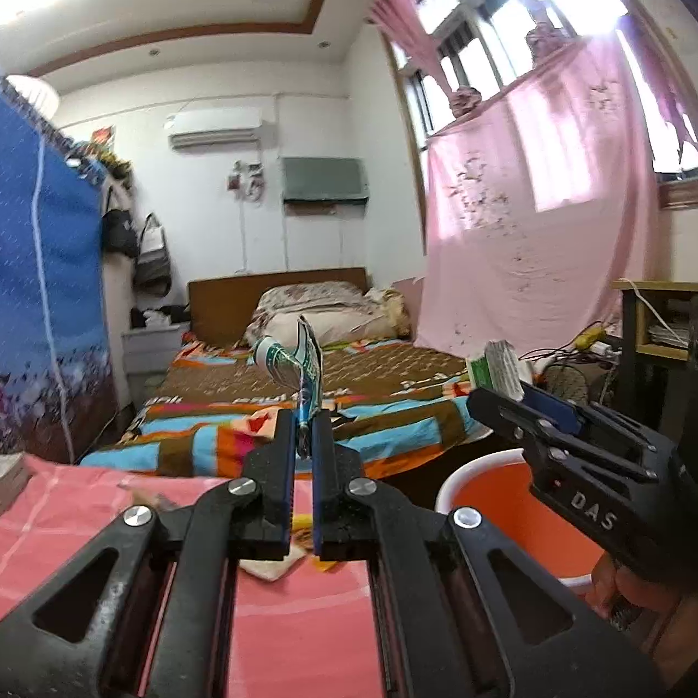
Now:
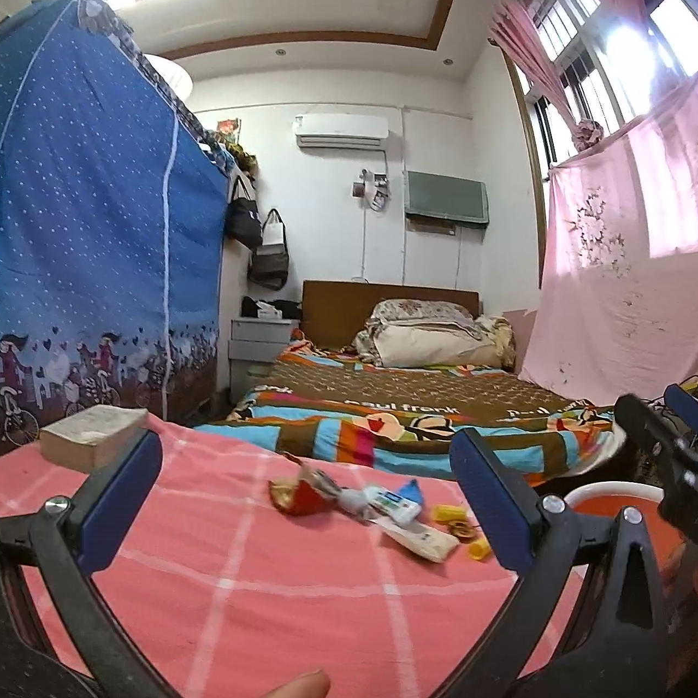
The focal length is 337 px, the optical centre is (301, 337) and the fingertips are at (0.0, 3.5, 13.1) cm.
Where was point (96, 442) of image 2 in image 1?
out of view
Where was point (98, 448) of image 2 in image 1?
out of view
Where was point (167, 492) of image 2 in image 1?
[41, 532]
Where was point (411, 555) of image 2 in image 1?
[248, 576]
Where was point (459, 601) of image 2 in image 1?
[298, 621]
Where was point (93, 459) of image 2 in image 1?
out of view
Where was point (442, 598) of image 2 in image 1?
[282, 618]
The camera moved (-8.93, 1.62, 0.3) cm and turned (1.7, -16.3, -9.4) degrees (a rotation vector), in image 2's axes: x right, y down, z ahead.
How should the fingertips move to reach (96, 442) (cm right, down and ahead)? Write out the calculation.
Same point in image 1: out of view, so can't triangulate
Depth ≈ 28.4 cm
Right of the camera ≈ -20.8 cm
Down from the camera ≈ 10.6 cm
Offset = (right, down, depth) − fingertips = (-20.8, 10.6, 28.4) − (0.0, 3.5, 13.1) = (-20.8, 7.1, 15.3) cm
Between the fingers? no
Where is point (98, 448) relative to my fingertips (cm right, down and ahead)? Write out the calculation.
Same point in image 1: out of view, so can't triangulate
Depth ≈ 28.2 cm
Right of the camera ≈ -20.5 cm
Down from the camera ≈ 11.2 cm
Offset = (right, down, depth) − fingertips = (-20.5, 11.2, 28.2) − (0.0, 3.5, 13.1) = (-20.5, 7.7, 15.1) cm
Between the fingers? no
